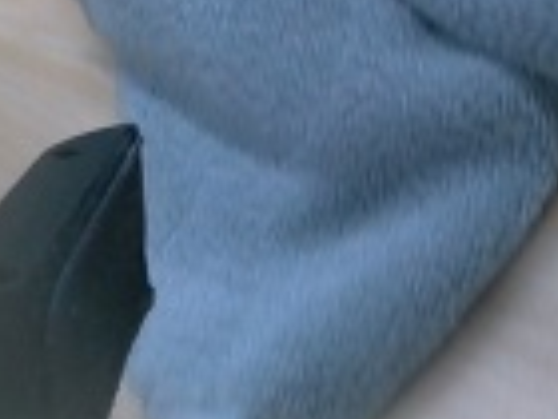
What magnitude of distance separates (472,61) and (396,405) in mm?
71

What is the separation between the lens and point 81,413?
8.0cm

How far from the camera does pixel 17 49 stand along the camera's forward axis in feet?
0.922

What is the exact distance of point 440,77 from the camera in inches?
6.86

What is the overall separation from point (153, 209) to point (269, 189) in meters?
0.028

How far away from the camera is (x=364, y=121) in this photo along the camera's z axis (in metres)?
0.175

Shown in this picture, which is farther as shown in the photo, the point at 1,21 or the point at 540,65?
the point at 1,21

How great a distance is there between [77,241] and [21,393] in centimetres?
1.4

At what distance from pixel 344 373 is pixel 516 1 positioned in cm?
7.9

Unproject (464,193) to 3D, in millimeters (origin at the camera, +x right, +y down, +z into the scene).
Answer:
(38, -4, 177)

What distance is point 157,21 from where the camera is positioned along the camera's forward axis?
188 mm

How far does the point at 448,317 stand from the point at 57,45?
6.45 inches

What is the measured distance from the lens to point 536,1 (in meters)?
0.163

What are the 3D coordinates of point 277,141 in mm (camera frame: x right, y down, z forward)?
(0, -14, 182)

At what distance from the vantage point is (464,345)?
17.9cm

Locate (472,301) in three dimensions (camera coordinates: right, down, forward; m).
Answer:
(0.041, 0.019, 0.183)

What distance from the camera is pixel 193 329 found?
173 millimetres

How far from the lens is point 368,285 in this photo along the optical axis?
0.555 feet

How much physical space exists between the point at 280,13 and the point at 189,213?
47 mm
